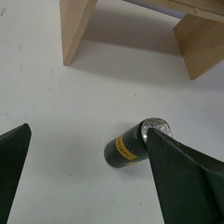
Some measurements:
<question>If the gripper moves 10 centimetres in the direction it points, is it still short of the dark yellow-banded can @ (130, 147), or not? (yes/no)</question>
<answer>no</answer>
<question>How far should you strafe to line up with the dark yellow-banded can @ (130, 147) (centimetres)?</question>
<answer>5.9 centimetres right</answer>
